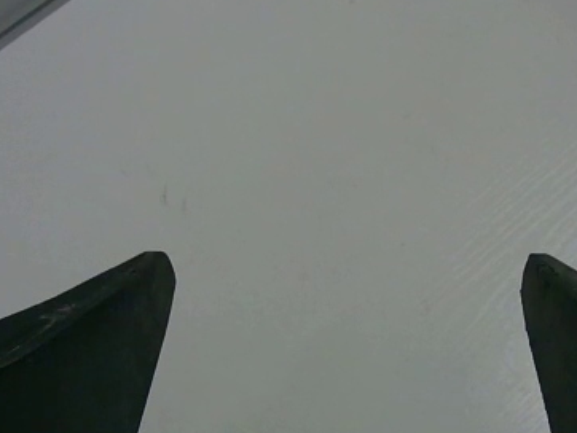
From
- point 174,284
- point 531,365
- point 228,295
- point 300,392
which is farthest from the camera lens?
point 228,295

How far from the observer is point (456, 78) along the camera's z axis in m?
0.362

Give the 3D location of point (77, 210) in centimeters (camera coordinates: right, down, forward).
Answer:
(-13.1, -0.4, 41.0)

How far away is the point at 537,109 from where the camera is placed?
33.6cm

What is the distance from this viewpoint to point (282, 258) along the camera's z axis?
348mm

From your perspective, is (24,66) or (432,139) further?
(24,66)

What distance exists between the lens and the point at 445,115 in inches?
13.94

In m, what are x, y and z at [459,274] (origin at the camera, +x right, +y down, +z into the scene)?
(0.088, 0.030, 0.311)

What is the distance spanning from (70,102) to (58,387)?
1.264 feet

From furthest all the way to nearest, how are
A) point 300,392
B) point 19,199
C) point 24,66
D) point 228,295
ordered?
point 24,66 → point 19,199 → point 228,295 → point 300,392

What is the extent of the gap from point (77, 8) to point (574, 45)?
1.206 feet

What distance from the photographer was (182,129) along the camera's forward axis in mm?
411

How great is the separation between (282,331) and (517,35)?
22.3 centimetres

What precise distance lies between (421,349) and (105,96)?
0.281 metres

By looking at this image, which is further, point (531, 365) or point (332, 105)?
point (332, 105)

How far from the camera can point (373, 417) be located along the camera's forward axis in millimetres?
296

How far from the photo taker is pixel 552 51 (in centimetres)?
34.9

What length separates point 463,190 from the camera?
330 millimetres

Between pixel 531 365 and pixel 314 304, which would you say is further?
pixel 314 304

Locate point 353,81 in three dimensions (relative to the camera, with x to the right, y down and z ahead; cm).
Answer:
(4.1, -8.4, 38.5)

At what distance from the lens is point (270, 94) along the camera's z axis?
1.317ft

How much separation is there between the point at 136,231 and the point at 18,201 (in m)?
0.096

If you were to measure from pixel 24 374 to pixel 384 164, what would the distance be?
0.280 metres
